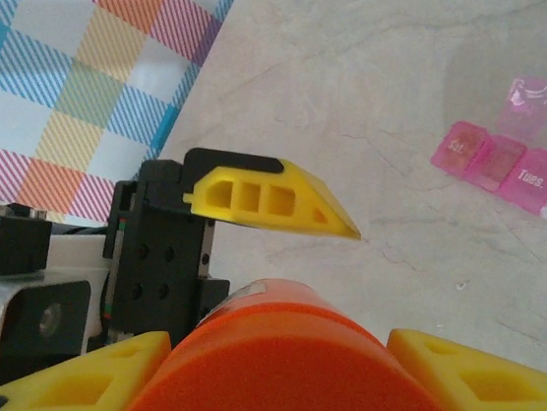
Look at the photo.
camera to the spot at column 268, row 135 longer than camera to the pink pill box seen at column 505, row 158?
Yes
